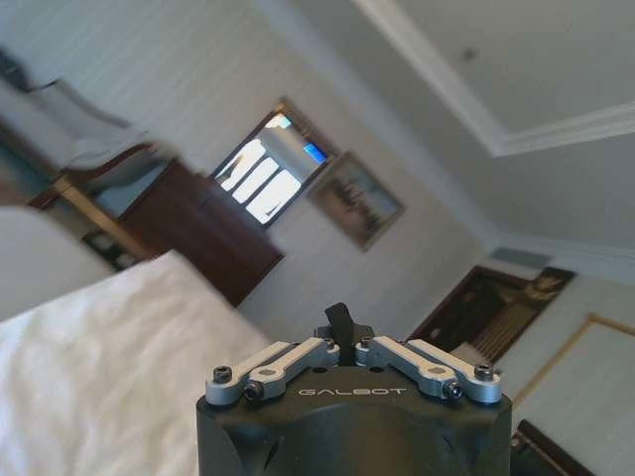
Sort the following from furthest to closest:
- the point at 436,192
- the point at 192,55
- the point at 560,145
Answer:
the point at 436,192
the point at 192,55
the point at 560,145

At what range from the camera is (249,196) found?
11.699 feet

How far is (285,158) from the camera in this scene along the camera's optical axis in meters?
3.58

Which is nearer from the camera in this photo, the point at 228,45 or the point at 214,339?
the point at 214,339

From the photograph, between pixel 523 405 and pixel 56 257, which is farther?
pixel 523 405

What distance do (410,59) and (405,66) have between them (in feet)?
0.46

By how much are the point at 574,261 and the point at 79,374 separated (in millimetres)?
3300

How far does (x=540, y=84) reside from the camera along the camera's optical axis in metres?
2.21

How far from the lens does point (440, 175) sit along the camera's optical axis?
12.429 feet

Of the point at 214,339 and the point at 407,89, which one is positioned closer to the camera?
the point at 214,339

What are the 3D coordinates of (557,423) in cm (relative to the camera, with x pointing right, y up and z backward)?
(132.0, -100.3, -216.6)

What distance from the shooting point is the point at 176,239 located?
3089 mm

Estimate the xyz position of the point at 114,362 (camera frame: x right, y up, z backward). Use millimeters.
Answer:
(-412, -239, -782)

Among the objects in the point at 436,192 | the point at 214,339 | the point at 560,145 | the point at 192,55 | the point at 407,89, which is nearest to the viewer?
the point at 214,339

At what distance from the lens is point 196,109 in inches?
134.94

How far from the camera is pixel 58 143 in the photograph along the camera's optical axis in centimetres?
266.6

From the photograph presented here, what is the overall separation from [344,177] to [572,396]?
2431 millimetres

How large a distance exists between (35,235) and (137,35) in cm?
268.2

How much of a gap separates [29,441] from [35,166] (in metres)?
3.19

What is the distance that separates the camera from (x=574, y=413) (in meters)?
2.13

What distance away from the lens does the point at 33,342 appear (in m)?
0.67

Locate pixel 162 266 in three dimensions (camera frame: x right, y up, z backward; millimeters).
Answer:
(-597, -85, -1484)

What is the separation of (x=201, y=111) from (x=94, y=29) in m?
1.06
